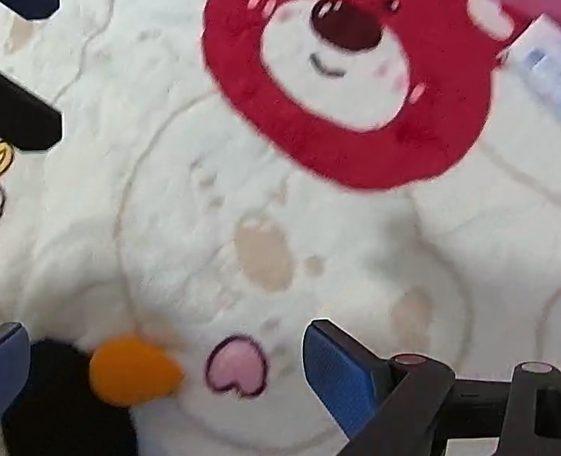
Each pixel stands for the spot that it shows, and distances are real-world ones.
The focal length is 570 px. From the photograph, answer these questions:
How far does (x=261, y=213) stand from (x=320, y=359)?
21.7 centimetres

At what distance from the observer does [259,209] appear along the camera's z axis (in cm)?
34.8

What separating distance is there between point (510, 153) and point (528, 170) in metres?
0.016

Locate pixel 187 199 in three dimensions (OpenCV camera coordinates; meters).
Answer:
(-0.058, -0.018, 0.355)

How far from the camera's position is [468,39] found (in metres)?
0.358

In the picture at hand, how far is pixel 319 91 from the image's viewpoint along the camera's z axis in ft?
1.210

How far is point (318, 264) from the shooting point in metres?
0.331

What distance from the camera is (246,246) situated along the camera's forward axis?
0.341 meters

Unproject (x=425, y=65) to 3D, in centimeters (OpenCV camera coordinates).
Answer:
(9.7, -10.3, 35.8)

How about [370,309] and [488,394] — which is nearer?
[488,394]

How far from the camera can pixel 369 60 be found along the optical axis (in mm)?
368

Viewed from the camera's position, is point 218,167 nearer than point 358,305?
No

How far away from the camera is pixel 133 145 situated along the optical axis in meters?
0.374

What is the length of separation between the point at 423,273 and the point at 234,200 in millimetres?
122

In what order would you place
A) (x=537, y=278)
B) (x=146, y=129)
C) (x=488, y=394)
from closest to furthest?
(x=488, y=394) → (x=537, y=278) → (x=146, y=129)

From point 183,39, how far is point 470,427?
36.9cm

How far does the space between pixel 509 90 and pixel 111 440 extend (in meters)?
0.325

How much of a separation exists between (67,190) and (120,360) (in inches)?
5.12

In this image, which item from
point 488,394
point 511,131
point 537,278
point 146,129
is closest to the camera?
point 488,394

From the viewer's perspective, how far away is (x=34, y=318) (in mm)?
348

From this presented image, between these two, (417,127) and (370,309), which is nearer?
(370,309)

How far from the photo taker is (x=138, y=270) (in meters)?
0.339

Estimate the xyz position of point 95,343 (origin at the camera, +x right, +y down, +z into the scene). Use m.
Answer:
(-0.111, 0.071, 0.335)
